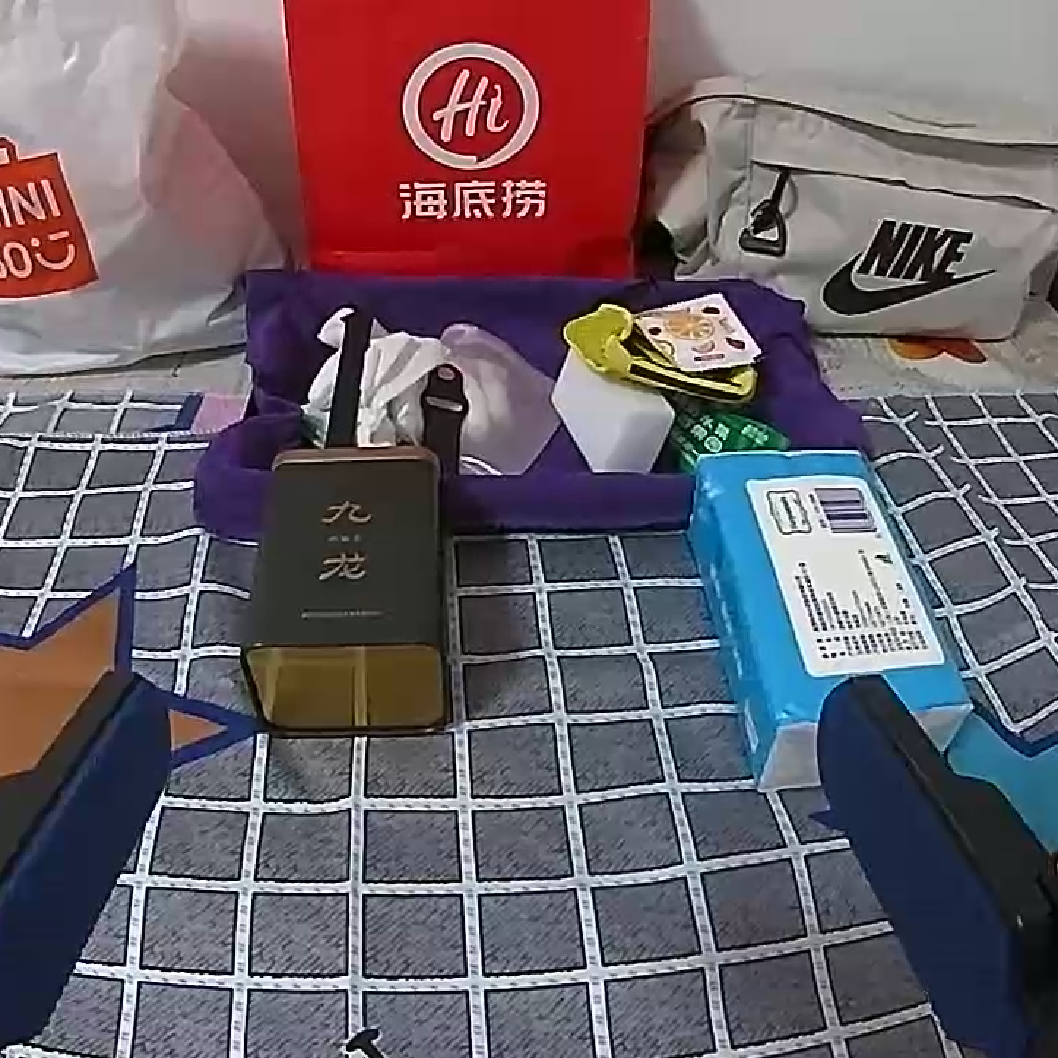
I'd like to know the distance between the white plastic bag at pixel column 43, row 129 and the white sponge block at pixel column 608, row 421. Tell me briefly. -> Straight line: 35.8 centimeters.
I'd like to know the distance between the black strap at pixel column 444, row 414 and the red paper bag at pixel column 466, row 100. Tell me briefly. -> Straight line: 20.2 centimeters.
I'd like to know the distance between the yellow pouch at pixel column 627, row 348 and the checked cloth at pixel column 554, row 903. Tell me briefly. -> Straight line: 29.5 centimeters.
I'd like to know the distance between the purple towel at pixel column 788, row 377 and the dark green box at pixel column 349, row 596. Tell me briefly. -> Straight line: 31.8 centimeters.
I'd like to know the distance between the blue tissue pack at pixel column 824, row 604 and the grey pouch at pixel column 876, row 217. Tell me briefly. -> Straight line: 34.3 centimeters.
The dark green box and the grey pouch at pixel column 876, row 217: which of them is farther from the lens? Tell me briefly. -> Looks like the grey pouch.
How wide is the dark green box, so I know how far to open the claw? Tell me briefly. -> 7.8 centimeters, roughly.
